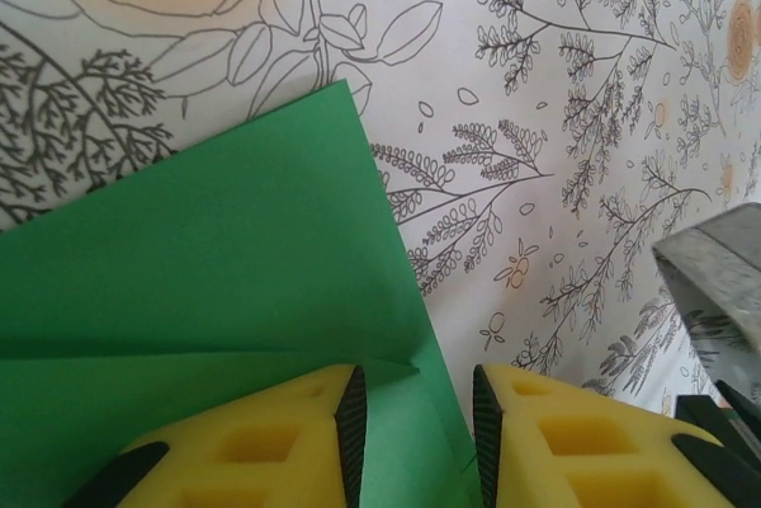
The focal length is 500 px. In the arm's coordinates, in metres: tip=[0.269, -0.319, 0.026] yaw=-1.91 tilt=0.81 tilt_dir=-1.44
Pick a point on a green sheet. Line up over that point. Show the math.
Green sheet: at (255, 241)
Going straight down, the gripper lands at: (388, 369)
Gap right in the picture ≈ -0.027 m
Gap up in the picture ≈ 0.031 m
Picture right, in the arm's axes = (cos(yaw), sin(yaw)) = (cos(-1.91), sin(-1.91)) = (-0.333, -0.943)
Picture up, in the arm's axes = (-sin(yaw), cos(yaw)) = (0.943, -0.333)
Move = gap right × picture right + gap up × picture up = -0.027 × (-0.333, -0.943) + 0.031 × (0.943, -0.333) = (0.038, 0.015) m
New position = tip + move = (0.269, -0.319) + (0.038, 0.015) = (0.307, -0.304) m
Distance to move = √(0.038² + 0.015²) = 0.041 m
Lined up before moving (within 0.02 m)? 0.041 ≥ 0.02, so no
